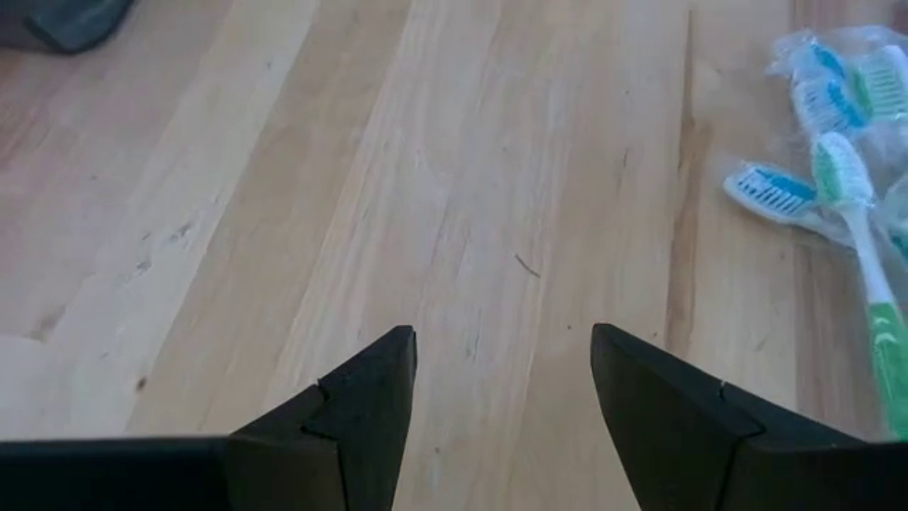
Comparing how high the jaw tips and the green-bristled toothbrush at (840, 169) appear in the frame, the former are lower.
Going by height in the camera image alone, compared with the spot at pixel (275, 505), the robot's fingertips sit higher.
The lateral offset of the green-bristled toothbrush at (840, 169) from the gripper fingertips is 12.6 cm right.
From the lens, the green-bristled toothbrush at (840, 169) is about 16.2 cm away.
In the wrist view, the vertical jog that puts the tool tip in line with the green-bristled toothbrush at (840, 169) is 3.0 cm up.
